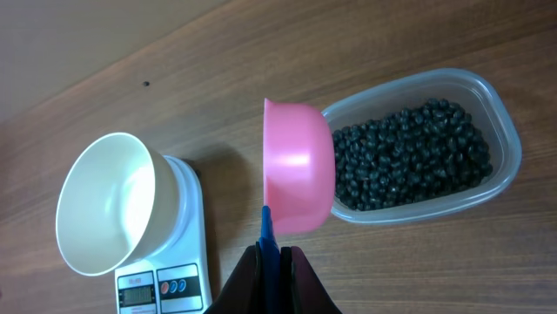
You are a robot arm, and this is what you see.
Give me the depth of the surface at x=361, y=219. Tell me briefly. I'd estimate 240 millimetres.
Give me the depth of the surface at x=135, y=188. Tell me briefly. I'd estimate 395 millimetres.
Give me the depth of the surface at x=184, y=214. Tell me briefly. I'd estimate 359 millimetres.
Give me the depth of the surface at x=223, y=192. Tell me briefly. I'd estimate 387 millimetres.
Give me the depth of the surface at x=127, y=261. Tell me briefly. I'd estimate 299 millimetres.
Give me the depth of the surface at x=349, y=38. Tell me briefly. I'd estimate 370 millimetres.
